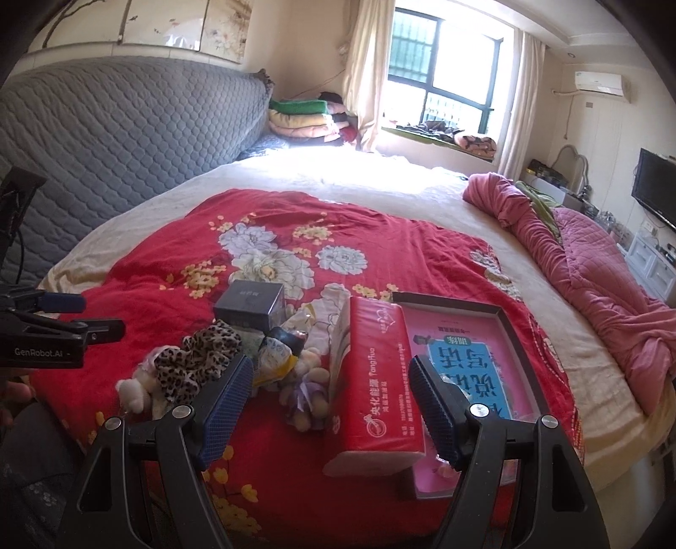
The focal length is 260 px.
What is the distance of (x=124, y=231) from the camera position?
50.1 cm

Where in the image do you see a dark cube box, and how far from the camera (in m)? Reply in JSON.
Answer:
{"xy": [250, 305], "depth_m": 0.299}

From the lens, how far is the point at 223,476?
0.19 m

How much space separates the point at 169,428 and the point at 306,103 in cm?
208.6

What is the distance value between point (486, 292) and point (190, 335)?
538mm

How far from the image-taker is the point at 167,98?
63.7 cm

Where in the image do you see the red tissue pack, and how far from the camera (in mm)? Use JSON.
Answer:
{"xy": [374, 380], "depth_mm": 213}

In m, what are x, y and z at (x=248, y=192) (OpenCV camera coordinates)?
(-0.252, -0.288, 0.710)

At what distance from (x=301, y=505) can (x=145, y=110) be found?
3.573 ft

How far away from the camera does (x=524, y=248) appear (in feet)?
2.54

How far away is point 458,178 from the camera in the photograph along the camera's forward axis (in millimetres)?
1584

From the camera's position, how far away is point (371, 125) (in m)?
2.22

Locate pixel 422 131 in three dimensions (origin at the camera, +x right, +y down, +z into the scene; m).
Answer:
(1.073, -1.907, 2.598)

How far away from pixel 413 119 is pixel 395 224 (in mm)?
3128

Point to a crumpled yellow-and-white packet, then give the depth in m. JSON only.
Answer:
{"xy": [273, 359], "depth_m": 0.247}

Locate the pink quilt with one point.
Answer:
(600, 287)

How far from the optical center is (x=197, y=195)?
72.9 centimetres

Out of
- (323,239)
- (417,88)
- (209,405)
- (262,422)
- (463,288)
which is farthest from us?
(417,88)

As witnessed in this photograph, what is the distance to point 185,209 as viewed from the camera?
64.1 cm

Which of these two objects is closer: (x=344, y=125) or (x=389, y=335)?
(x=389, y=335)

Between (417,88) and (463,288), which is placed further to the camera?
(417,88)
